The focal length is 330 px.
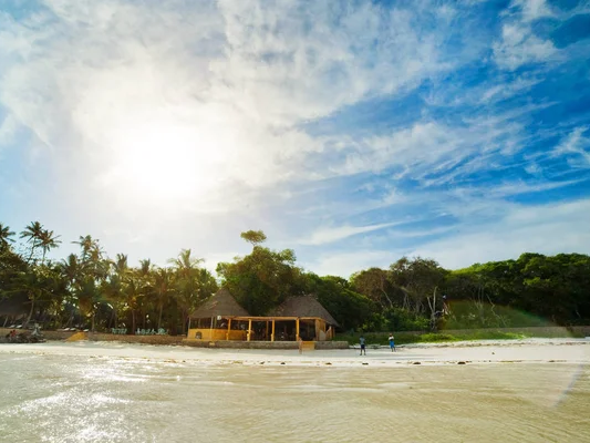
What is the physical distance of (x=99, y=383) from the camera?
612 cm

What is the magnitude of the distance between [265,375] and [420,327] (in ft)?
87.5

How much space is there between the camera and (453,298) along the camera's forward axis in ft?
143

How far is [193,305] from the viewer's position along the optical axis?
32.7 m

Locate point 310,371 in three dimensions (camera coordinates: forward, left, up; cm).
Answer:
(991, -45, -447)

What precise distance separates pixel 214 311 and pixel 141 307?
12.6 meters

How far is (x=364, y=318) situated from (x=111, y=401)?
31976mm

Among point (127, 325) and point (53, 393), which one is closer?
point (53, 393)

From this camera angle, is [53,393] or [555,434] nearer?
[555,434]

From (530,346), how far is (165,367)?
22743mm

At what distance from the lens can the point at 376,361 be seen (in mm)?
13818

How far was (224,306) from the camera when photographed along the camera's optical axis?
88.1 feet

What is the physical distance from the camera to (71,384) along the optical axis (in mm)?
5822

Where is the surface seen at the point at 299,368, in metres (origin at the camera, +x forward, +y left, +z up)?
(11.15, -0.14, -4.92)

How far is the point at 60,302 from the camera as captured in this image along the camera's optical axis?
35799 mm

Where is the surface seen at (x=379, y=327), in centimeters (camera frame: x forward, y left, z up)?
(3097, -774, -981)

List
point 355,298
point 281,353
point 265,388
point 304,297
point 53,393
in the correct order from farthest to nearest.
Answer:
point 355,298 → point 304,297 → point 281,353 → point 265,388 → point 53,393

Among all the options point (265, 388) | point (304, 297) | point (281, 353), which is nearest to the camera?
point (265, 388)

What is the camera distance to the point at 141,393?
5.17 meters

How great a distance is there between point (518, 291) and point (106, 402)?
141 feet

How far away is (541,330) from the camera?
29593mm

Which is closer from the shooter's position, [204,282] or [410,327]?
[410,327]

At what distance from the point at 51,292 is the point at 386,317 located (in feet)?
112
